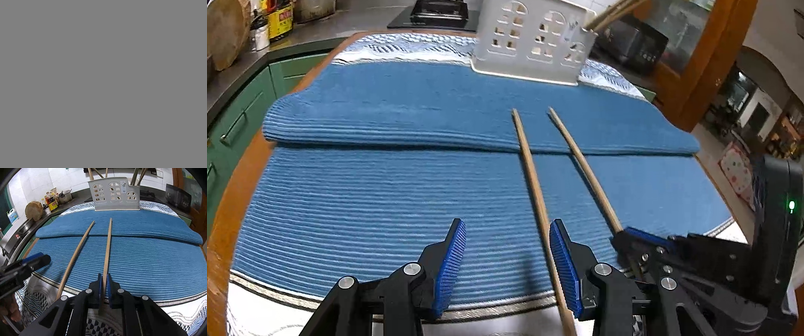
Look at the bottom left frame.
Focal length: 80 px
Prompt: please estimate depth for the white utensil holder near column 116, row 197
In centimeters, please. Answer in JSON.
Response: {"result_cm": 23.5}

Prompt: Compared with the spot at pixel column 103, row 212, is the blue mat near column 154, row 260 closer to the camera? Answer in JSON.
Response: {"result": true}

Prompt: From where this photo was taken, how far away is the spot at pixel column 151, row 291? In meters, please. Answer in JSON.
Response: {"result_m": 0.100}

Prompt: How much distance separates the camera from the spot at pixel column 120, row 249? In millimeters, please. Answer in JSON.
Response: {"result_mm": 160}

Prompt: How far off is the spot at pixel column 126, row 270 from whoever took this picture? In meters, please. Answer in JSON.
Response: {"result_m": 0.131}

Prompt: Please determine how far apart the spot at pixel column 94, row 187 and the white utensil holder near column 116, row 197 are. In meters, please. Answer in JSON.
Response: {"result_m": 0.094}

